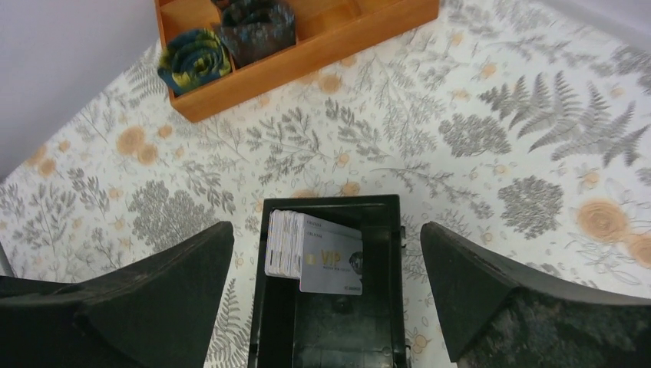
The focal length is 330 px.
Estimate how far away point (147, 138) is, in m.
0.456
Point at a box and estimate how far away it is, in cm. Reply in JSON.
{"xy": [315, 330], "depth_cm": 32.6}
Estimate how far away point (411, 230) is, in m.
0.338
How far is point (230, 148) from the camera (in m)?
0.419
